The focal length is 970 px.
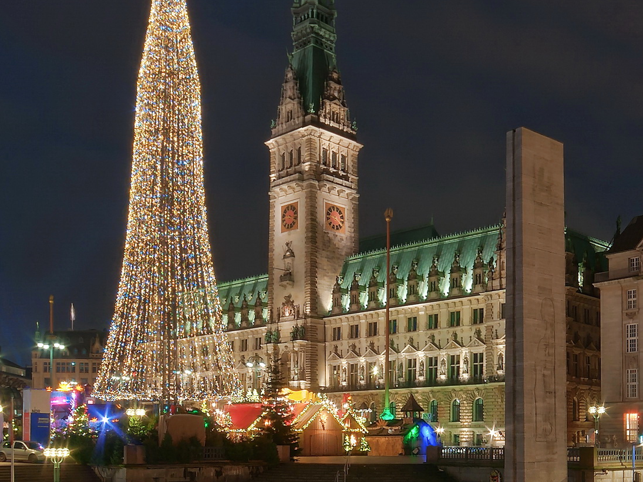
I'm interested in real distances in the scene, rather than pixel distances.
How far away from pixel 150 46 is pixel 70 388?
3452 cm

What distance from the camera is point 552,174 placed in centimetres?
4817

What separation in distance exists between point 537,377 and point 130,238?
799 inches

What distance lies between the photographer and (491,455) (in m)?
54.9

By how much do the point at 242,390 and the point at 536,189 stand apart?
748 inches

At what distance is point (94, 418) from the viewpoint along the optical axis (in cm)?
5623

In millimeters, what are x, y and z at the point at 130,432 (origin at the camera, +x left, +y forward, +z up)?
(10702, 55455, -10940)

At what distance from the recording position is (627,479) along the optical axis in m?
52.3

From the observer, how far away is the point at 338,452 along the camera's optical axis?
61.4 meters

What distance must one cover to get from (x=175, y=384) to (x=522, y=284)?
17.5m

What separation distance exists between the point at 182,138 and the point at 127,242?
5544 millimetres

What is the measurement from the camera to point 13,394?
80.6 m

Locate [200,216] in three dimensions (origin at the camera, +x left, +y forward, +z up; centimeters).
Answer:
(564, 4756, 107)

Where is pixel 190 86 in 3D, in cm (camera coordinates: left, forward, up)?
(598, 4740, 710)

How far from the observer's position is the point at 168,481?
53.4 meters

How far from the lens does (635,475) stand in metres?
53.0

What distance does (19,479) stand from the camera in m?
53.2

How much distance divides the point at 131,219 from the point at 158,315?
4.65m
